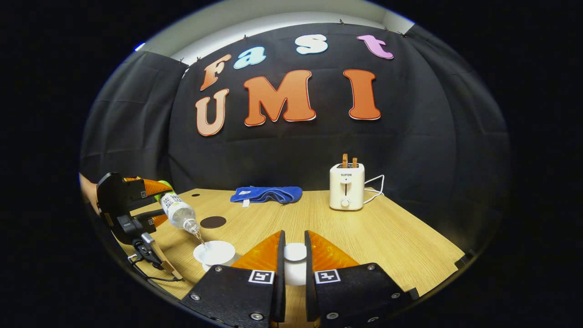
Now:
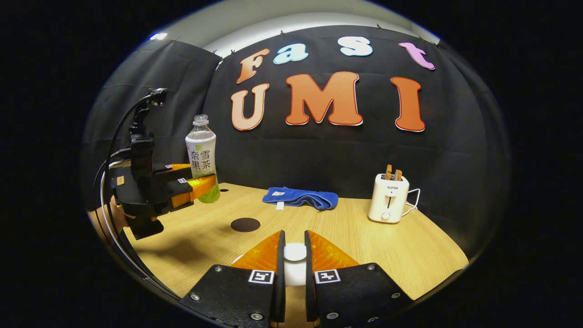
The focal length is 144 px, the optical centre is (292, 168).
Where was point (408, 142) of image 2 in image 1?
[364, 130]
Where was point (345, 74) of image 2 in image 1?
[299, 72]
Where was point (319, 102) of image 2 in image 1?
[274, 101]
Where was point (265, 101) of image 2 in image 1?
[225, 105]
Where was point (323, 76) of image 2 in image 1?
[277, 77]
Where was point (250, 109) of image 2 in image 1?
[212, 115]
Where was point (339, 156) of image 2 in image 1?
[296, 151]
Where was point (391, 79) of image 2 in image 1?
[344, 72]
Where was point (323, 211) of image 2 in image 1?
[286, 205]
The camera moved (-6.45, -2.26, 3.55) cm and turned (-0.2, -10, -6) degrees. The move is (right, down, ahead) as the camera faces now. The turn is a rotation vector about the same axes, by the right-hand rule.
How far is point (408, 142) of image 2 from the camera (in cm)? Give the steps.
Match in image 1: (364, 130)
Lens distortion: too large to triangulate
Depth ≈ 45.1 cm
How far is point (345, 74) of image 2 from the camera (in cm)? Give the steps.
Match in image 1: (299, 72)
Lens distortion: too large to triangulate
Depth ≈ 50.9 cm
